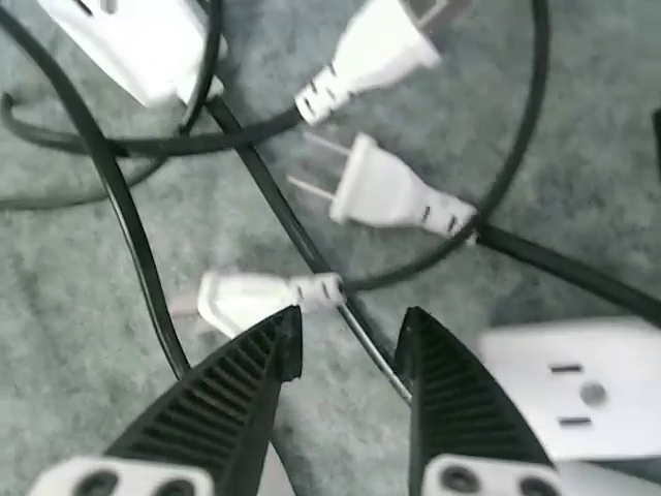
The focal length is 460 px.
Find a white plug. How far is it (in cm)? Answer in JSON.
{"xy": [379, 193], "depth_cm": 12.5}
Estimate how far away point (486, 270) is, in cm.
12.9
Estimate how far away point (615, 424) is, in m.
0.108
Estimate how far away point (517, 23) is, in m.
0.119
